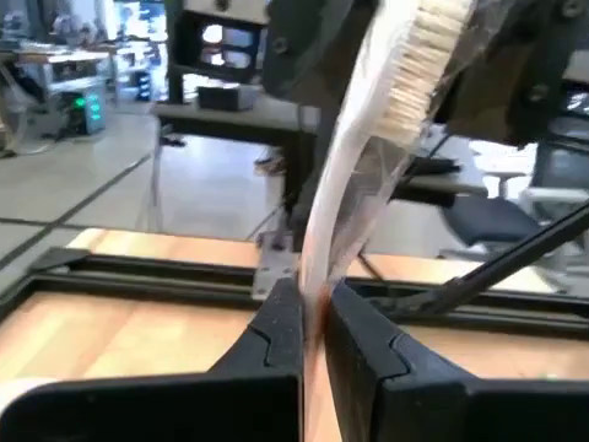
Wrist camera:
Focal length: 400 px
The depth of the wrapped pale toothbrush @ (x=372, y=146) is 91 mm.
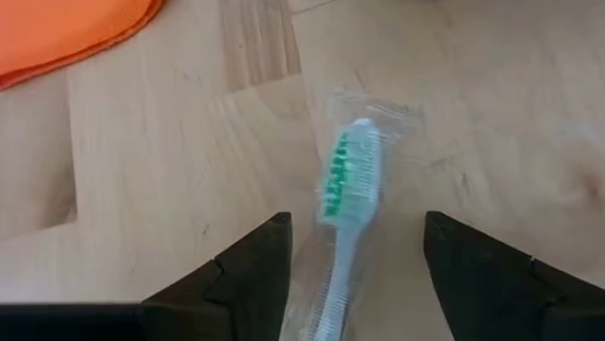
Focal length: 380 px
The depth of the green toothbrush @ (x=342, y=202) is 111 mm.
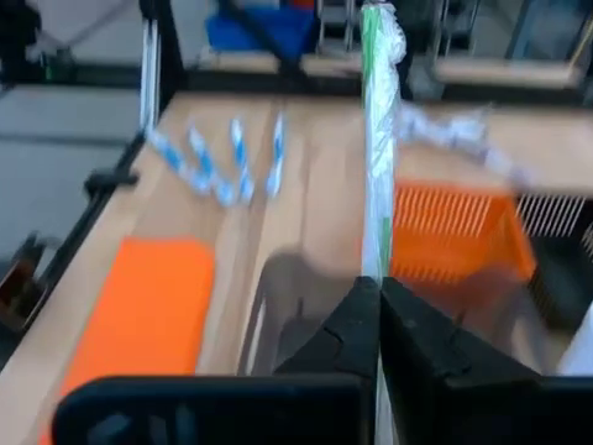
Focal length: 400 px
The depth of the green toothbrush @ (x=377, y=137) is 112 mm.
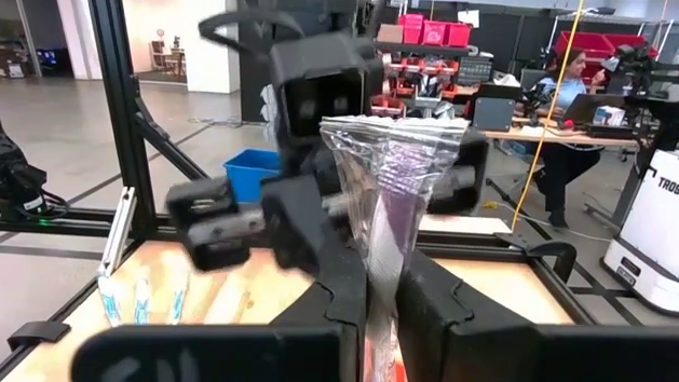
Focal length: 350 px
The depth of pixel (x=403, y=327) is 84 mm.
